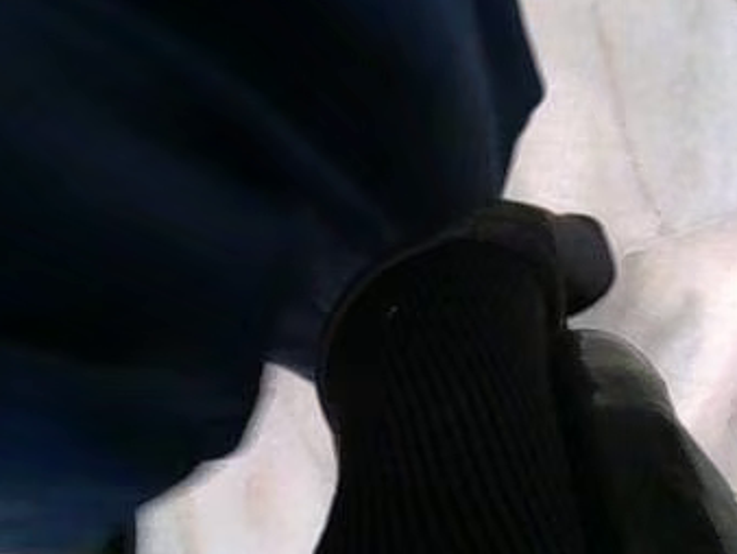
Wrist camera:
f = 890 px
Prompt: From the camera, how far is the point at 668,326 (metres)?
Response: Roughly 0.645 metres from the viewpoint.

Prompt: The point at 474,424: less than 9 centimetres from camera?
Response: yes

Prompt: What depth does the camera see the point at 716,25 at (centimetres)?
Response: Roughly 70.0 centimetres.

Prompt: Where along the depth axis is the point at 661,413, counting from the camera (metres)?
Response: That's 0.072 metres.

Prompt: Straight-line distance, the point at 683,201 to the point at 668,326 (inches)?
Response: roughly 3.8 inches

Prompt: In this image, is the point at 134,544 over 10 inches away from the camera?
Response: yes

